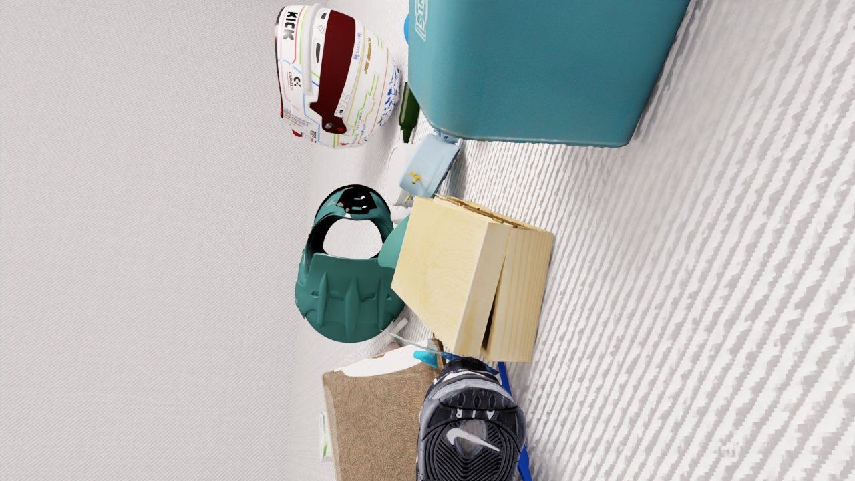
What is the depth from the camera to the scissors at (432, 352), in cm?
61.0
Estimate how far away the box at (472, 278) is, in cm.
64.9
